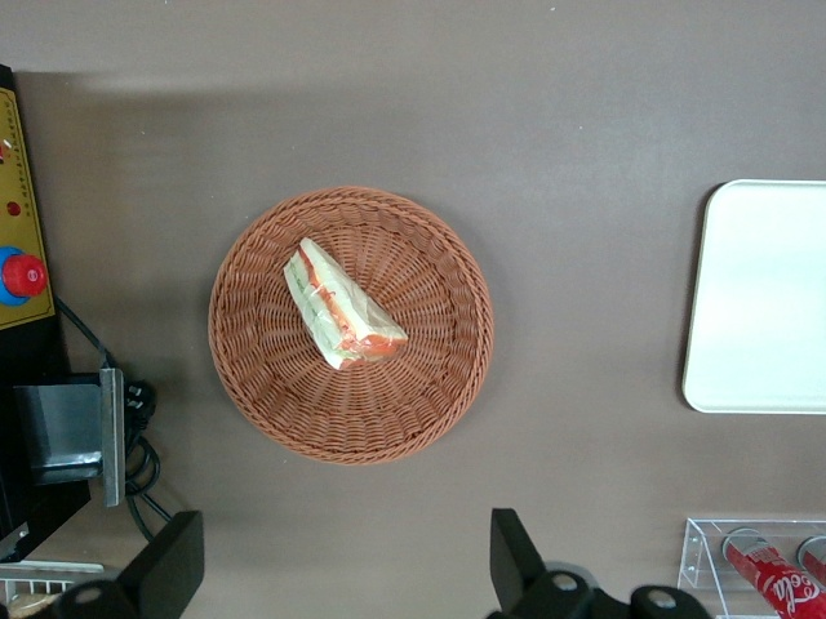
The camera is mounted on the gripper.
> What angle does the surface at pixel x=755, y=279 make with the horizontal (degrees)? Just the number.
1
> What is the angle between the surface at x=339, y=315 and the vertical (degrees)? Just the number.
51
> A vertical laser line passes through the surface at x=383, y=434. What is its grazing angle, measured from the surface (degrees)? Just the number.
37
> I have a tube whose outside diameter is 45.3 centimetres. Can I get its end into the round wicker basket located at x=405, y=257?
no
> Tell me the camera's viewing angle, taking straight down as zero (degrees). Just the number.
10
